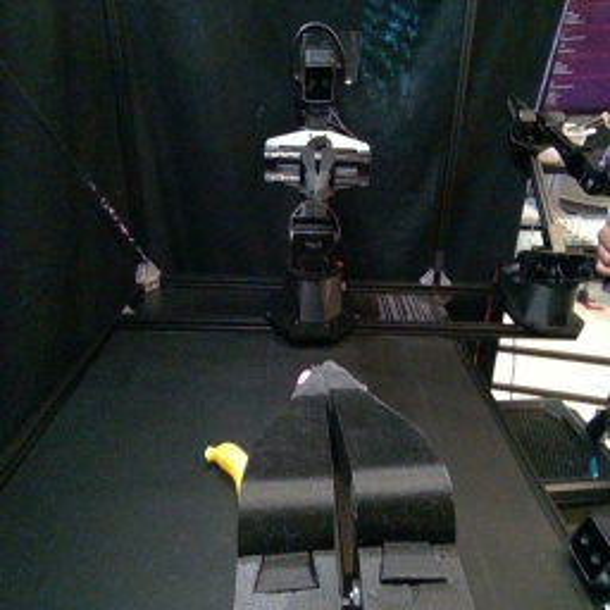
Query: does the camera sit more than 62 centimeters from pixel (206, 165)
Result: Yes.
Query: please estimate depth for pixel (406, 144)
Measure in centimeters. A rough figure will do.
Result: 97 centimeters.
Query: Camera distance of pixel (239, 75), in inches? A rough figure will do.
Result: 36 inches.
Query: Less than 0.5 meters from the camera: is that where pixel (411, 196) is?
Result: No.
